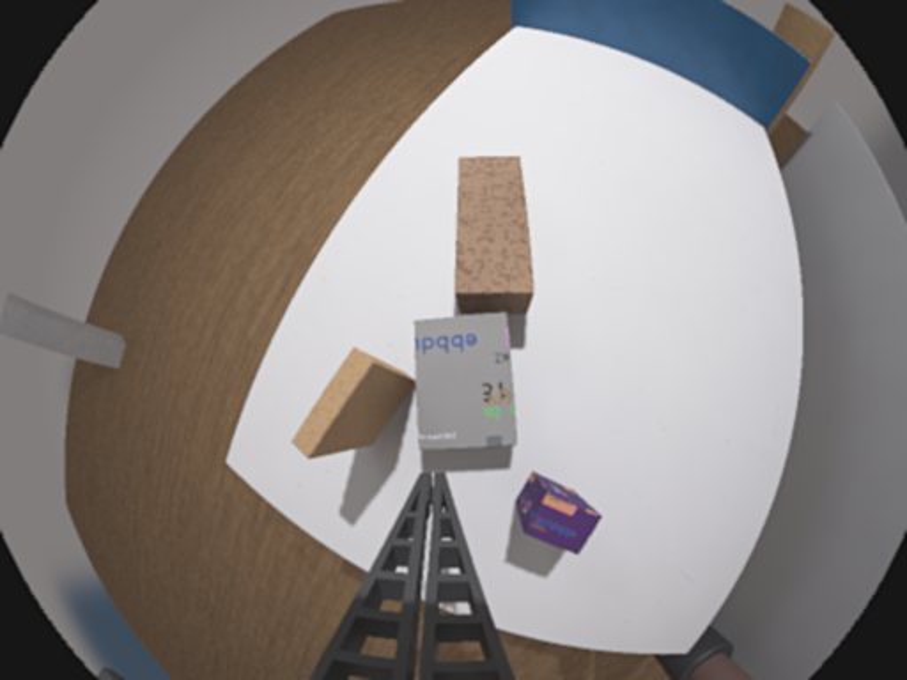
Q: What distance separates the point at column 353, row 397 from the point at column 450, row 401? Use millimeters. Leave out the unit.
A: 81
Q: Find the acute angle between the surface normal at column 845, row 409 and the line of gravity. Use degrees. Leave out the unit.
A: 90
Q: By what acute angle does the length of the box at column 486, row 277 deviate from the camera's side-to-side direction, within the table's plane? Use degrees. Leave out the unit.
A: 88
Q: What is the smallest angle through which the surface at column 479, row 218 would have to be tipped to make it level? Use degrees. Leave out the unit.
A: 0
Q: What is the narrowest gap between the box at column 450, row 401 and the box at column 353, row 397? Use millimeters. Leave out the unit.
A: 6
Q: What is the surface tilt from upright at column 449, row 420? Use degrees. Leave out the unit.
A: 90
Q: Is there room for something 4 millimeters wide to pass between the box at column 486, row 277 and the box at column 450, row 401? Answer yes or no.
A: yes
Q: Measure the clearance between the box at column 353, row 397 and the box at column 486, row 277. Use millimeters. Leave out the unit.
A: 70
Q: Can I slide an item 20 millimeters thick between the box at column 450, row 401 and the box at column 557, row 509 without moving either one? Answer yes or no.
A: yes
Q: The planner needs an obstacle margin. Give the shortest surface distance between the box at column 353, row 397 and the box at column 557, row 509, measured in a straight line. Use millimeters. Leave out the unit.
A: 124
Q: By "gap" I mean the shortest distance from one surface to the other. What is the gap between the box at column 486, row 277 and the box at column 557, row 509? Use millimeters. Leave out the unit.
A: 135
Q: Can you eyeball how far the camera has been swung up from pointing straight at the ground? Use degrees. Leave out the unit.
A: 15
